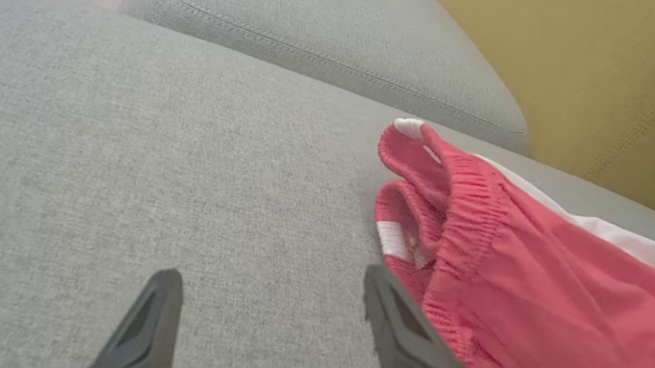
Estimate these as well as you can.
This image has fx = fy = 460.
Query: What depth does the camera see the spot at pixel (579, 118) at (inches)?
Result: 26.8 inches.
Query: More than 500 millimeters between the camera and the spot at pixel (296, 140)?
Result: No.
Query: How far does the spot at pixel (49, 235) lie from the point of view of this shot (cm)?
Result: 15.0 centimeters.
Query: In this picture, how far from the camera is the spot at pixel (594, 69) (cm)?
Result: About 68.4 centimeters from the camera.
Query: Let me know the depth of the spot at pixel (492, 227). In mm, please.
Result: Roughly 186 millimeters from the viewpoint.
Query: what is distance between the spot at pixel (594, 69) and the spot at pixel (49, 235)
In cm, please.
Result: I'd say 72.1 centimeters.
